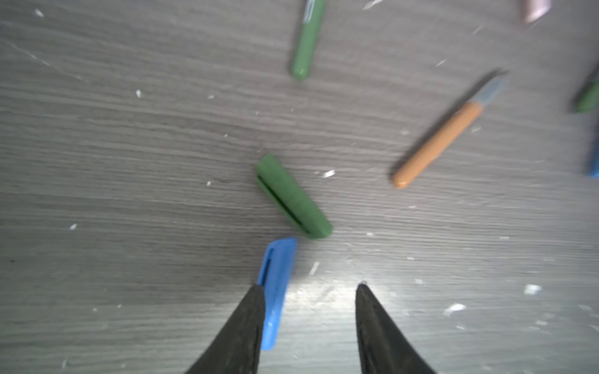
shallower of the orange-brown pen at (443, 135) and the green pen cap at (293, 198): The green pen cap.
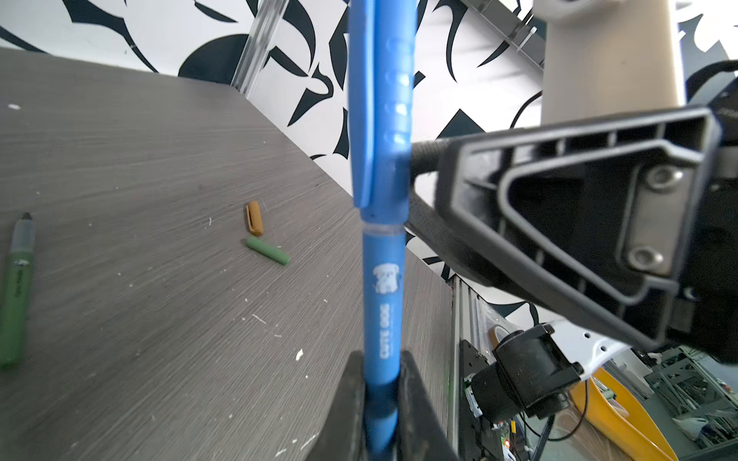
shallower of the smooth blue plastic pen at (383, 300) and the surface at (518, 45): The smooth blue plastic pen at (383, 300).
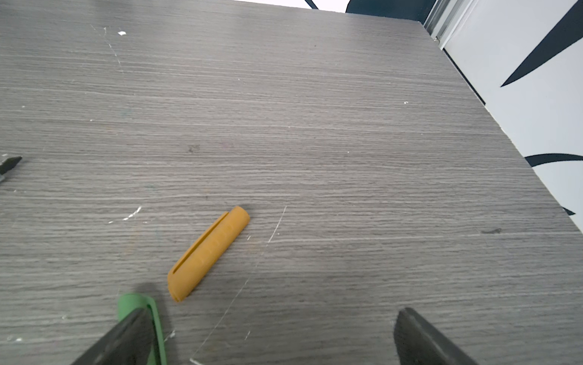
shallower of the surface at (424, 320) and the surface at (513, 229): The surface at (424, 320).
